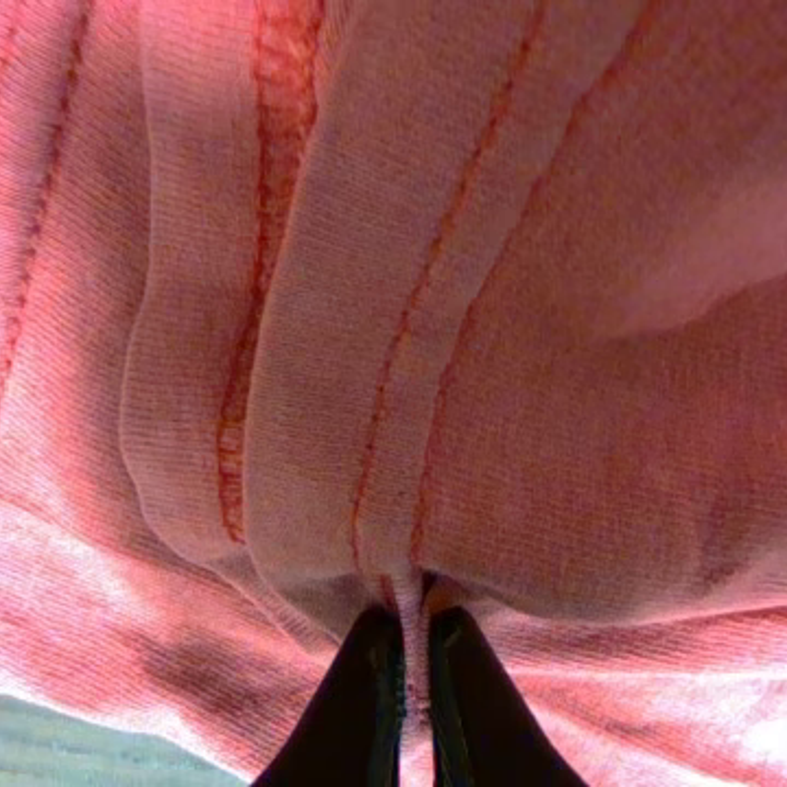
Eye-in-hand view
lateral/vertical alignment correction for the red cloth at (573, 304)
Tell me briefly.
You'd go 1.8 centimeters right and 4.7 centimeters up.

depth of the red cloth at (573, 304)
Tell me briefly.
7.8 centimeters, roughly.

